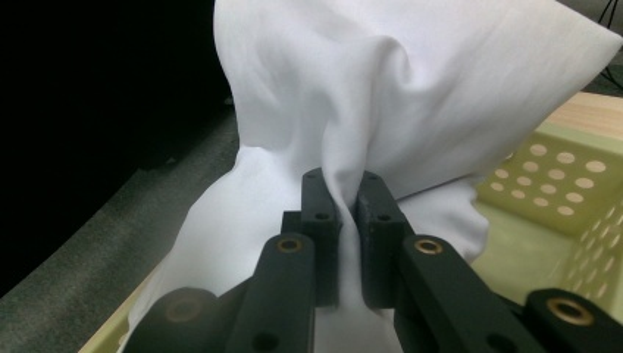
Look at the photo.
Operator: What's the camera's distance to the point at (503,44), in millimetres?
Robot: 96 mm
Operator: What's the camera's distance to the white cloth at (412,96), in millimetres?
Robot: 95 mm
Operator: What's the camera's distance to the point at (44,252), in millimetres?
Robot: 1144 mm
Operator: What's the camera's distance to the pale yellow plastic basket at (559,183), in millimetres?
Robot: 212 mm
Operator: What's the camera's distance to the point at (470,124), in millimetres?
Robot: 102 mm
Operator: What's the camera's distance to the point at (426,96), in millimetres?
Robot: 95 mm
